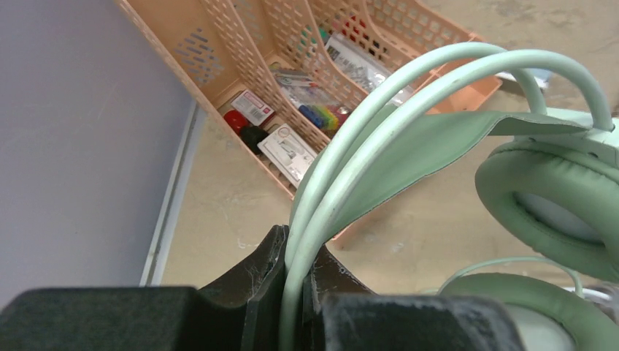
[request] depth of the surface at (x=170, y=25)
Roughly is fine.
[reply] 15in
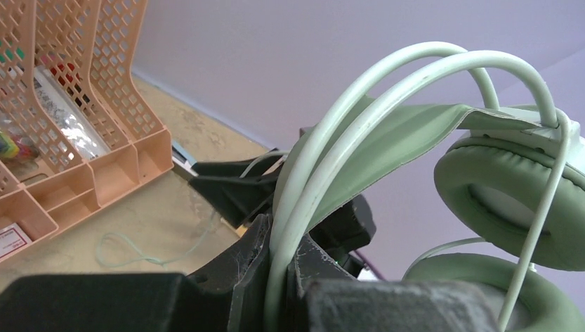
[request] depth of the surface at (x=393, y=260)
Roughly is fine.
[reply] 36in
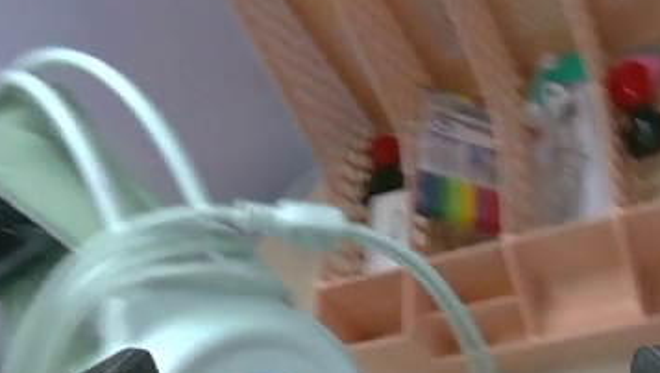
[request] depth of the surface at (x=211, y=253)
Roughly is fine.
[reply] 9in
